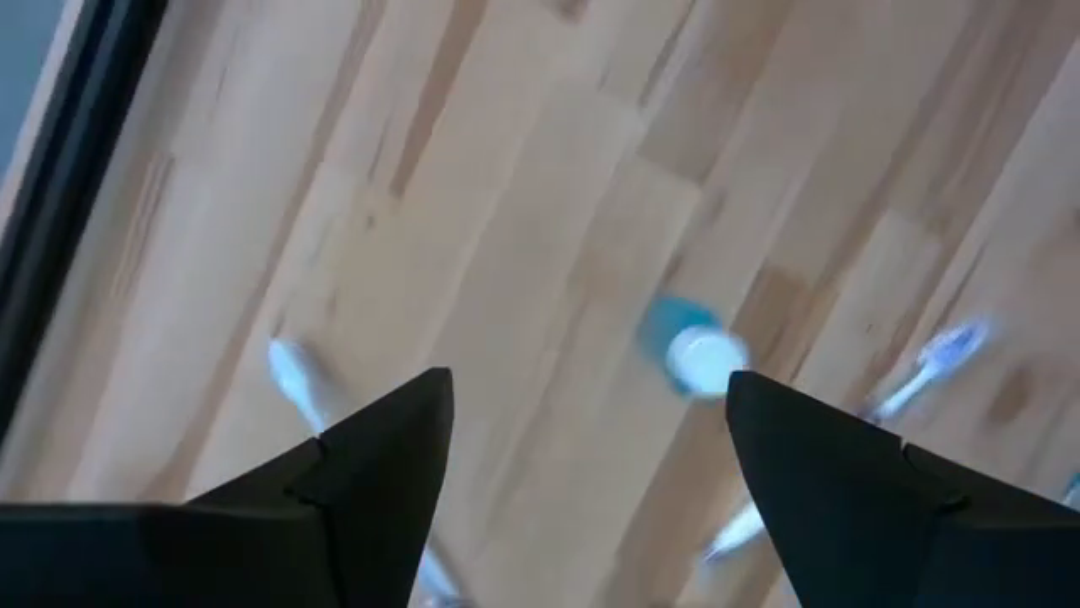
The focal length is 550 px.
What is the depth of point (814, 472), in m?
0.08
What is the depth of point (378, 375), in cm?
28.1
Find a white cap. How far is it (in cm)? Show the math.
Pixel: (706, 352)
Opposite edges: (683, 382), (731, 334)
Size in pixels = sqrt((731 - 683)^2 + (382 - 334)^2) = 68 px
Real size ≈ 2.3 cm
Depth = focal length * real size / size in pixels = 550 * 2.3 / 68 = 18.6 cm
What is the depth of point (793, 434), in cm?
8.3
